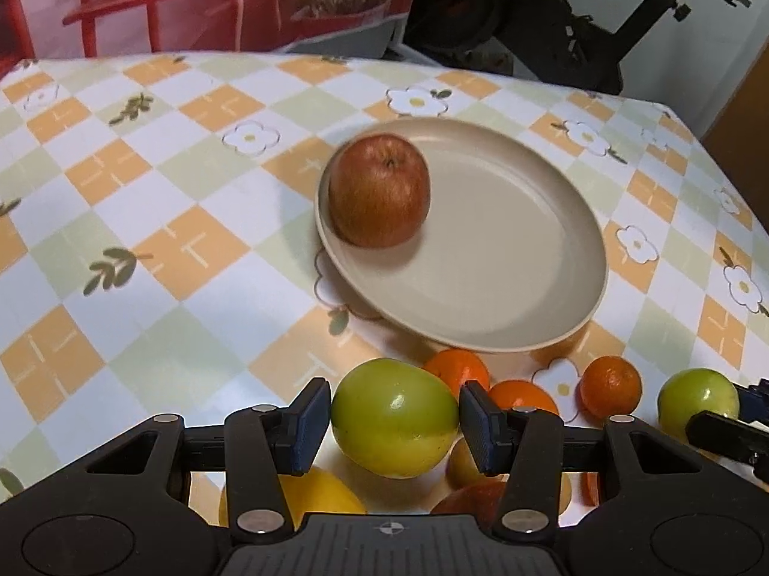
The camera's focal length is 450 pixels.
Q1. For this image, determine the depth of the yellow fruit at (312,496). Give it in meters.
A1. 0.143 meters

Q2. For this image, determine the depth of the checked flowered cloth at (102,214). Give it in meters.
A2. 0.254 meters

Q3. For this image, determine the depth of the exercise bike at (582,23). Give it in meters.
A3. 0.878 meters

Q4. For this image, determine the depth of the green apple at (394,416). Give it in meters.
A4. 0.138 meters

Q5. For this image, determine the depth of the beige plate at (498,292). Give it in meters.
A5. 0.274 meters

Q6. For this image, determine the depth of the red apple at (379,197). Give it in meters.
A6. 0.237 meters

